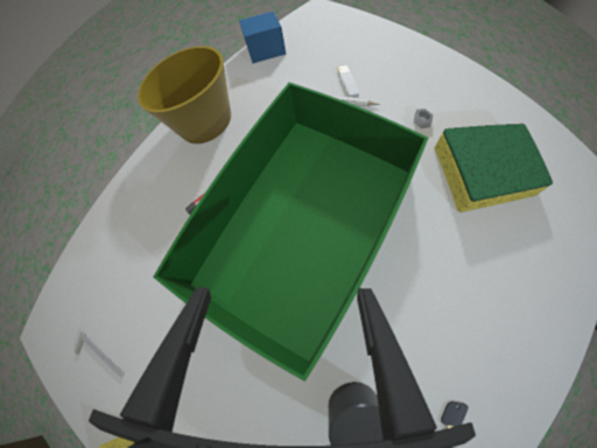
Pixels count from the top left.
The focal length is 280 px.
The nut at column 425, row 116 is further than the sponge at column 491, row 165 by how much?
Roughly 2.2 inches
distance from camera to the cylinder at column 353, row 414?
Roughly 5.6 inches
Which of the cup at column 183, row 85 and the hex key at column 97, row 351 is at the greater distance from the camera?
The cup
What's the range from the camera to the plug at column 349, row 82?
Roughly 11.2 inches
